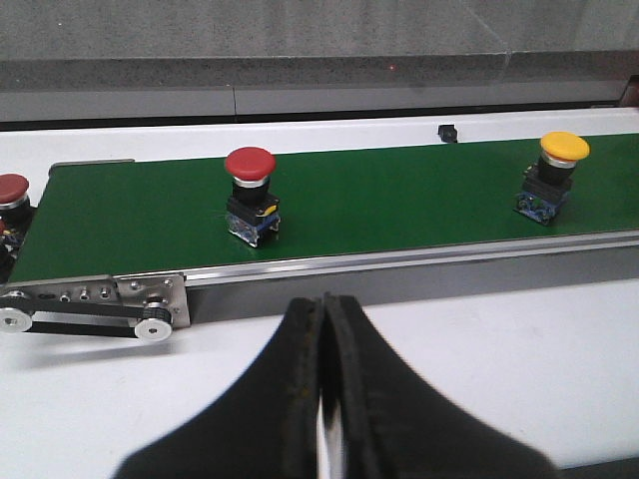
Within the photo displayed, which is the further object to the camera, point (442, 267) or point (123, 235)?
point (442, 267)

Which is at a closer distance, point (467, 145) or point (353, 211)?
point (353, 211)

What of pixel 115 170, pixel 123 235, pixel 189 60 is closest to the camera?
pixel 123 235

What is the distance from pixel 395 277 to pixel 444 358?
0.307 feet

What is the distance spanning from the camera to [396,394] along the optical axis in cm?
7.5

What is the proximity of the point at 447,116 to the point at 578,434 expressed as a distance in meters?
0.467

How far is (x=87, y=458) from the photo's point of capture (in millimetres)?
340

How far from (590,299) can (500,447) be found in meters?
0.468

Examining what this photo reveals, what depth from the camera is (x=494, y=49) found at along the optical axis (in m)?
0.663

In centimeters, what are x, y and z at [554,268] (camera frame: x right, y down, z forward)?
(23.4, 5.1, 49.3)

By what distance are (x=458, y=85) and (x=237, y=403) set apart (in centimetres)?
68.2

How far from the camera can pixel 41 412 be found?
0.362 m

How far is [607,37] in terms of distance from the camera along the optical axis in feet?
2.342

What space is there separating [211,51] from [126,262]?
1.098 feet

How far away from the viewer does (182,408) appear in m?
0.370

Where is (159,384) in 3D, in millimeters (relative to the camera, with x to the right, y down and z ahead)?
(-125, 130, 383)

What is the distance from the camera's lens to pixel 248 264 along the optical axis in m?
0.391

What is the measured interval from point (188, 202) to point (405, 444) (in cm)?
40.4

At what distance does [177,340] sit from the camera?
41.3 centimetres

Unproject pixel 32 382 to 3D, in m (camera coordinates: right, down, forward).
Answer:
(-0.221, 0.127, 0.379)

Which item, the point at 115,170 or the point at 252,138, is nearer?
the point at 115,170

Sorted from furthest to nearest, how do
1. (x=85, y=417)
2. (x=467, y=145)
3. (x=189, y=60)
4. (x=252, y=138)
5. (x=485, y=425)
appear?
1. (x=252, y=138)
2. (x=189, y=60)
3. (x=467, y=145)
4. (x=85, y=417)
5. (x=485, y=425)

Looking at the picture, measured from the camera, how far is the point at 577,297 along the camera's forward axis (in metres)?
0.466
